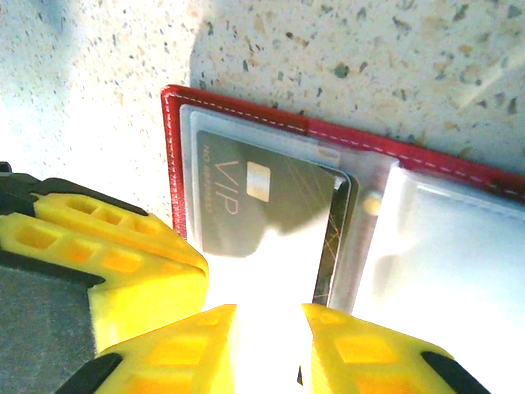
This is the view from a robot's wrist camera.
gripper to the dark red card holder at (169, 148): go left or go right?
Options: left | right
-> left
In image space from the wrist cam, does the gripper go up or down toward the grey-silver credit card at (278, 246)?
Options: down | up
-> up
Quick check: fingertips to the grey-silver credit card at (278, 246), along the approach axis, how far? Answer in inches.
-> 0.6 inches
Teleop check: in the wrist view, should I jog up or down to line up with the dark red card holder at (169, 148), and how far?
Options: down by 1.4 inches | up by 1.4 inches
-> up by 1.4 inches
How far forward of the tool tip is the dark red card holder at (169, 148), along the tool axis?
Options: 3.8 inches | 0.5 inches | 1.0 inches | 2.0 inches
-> 2.0 inches
